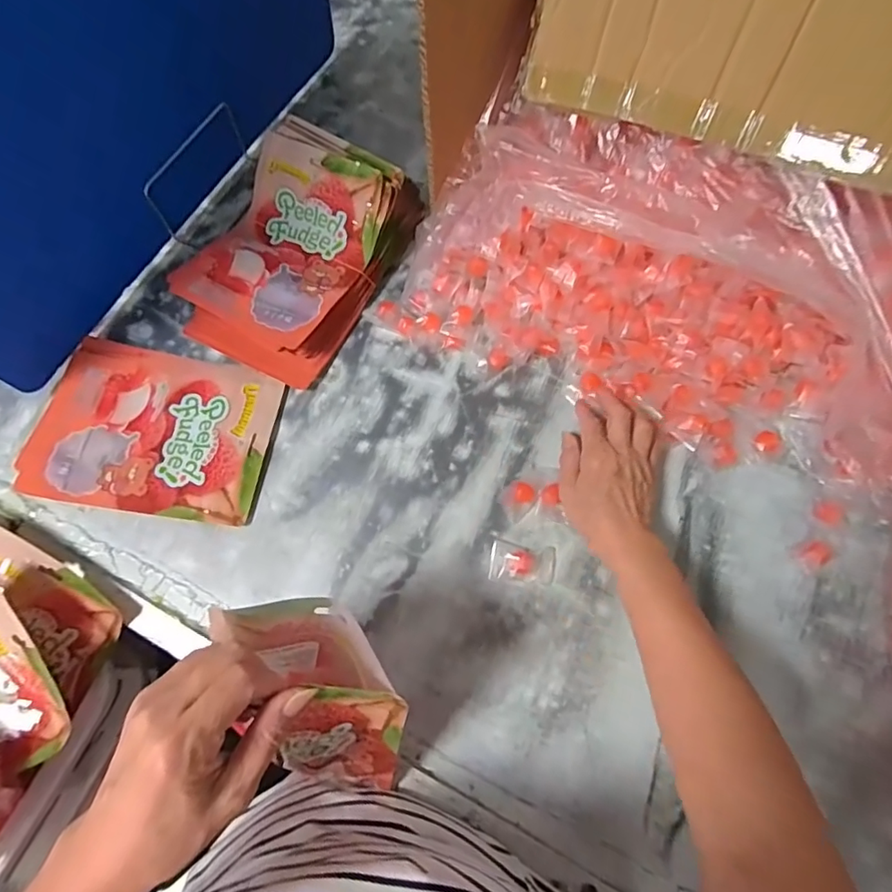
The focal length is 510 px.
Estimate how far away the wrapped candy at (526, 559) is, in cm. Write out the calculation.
Edges: (489, 558), (555, 567)
Physical size: about 5.9 cm
Size in the image = sqrt((555 - 489)^2 + (567 - 558)^2) = 67 px
Depth = focal length * physical size / size in the image = 510 * 5.9 / 67 = 44.9 cm
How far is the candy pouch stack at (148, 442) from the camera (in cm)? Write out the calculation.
Edges: (37, 421), (267, 464)
Physical size: about 23.3 cm
Size in the image = sqrt((267 - 37)^2 + (464 - 421)^2) = 234 px
Depth = focal length * physical size / size in the image = 510 * 23.3 / 234 = 50.8 cm
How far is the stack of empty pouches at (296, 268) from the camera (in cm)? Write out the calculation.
Edges: (364, 150), (226, 356)
Physical size: about 26.0 cm
Size in the image = sqrt((364 - 226)^2 + (356 - 150)^2) = 248 px
Depth = focal length * physical size / size in the image = 510 * 26.0 / 248 = 53.5 cm
